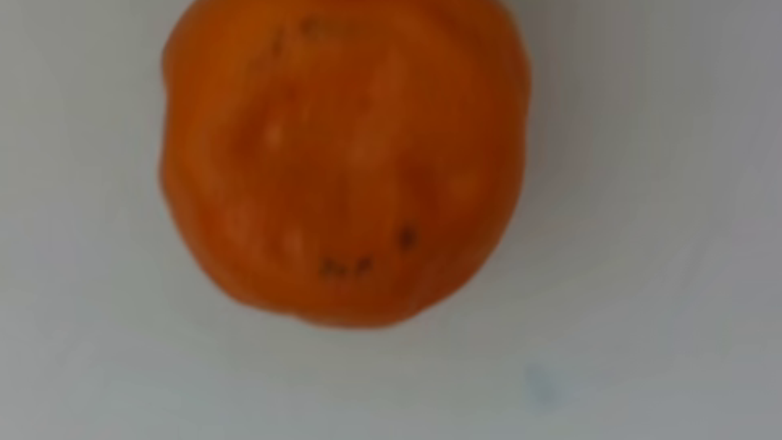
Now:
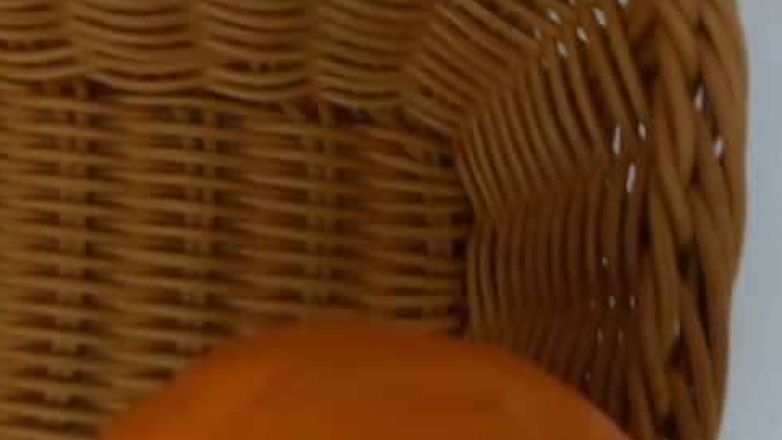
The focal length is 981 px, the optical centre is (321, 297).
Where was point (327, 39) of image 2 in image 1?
out of view
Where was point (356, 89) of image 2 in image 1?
out of view
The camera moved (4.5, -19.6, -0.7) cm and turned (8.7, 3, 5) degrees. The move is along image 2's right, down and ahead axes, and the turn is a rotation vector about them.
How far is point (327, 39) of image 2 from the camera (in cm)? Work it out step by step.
Same point in image 1: out of view, so can't triangulate
Estimated depth ≈ 21.5 cm
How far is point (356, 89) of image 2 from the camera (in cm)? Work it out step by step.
Same point in image 1: out of view, so can't triangulate
Estimated depth ≈ 22.7 cm
